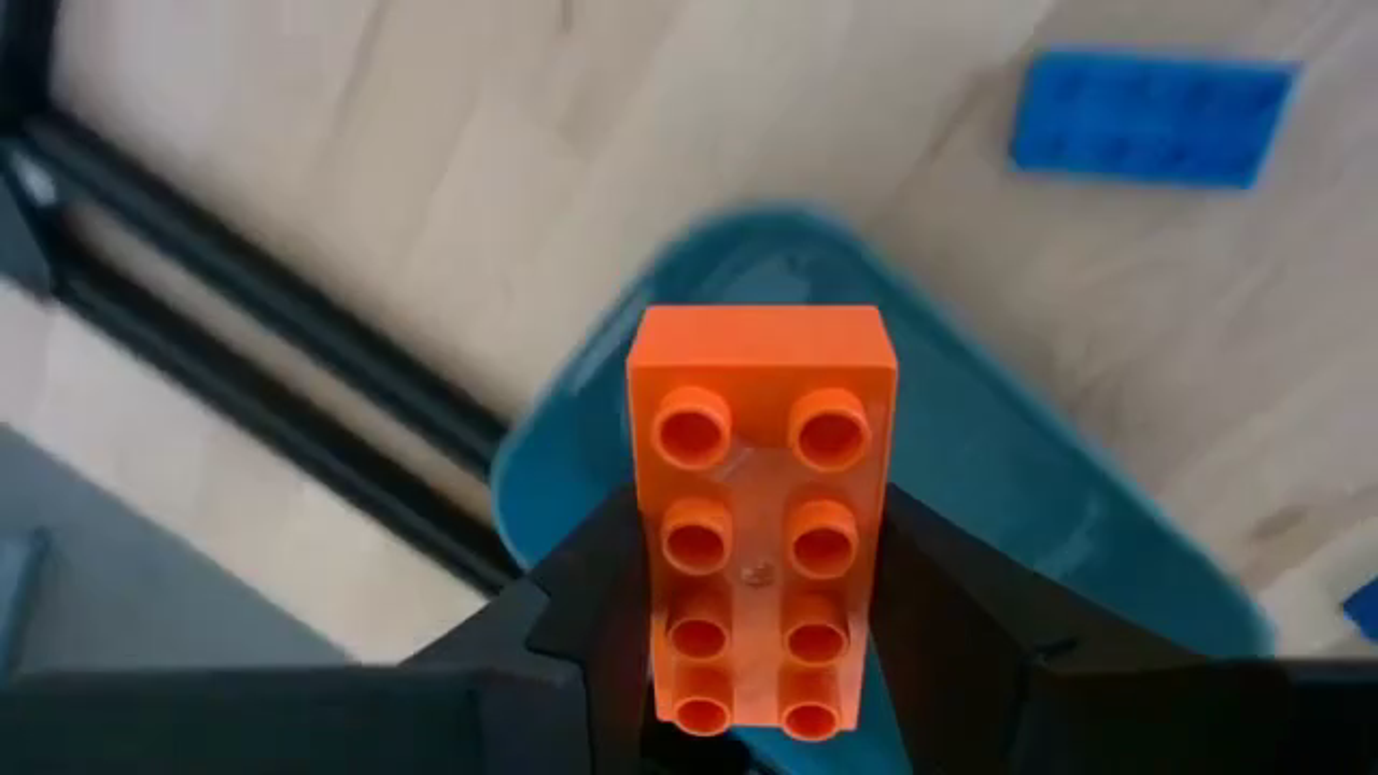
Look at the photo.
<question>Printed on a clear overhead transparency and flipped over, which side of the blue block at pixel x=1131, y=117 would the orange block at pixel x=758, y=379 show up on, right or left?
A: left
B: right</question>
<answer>B</answer>
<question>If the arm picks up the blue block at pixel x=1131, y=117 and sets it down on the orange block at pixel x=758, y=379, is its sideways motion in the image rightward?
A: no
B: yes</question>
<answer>A</answer>
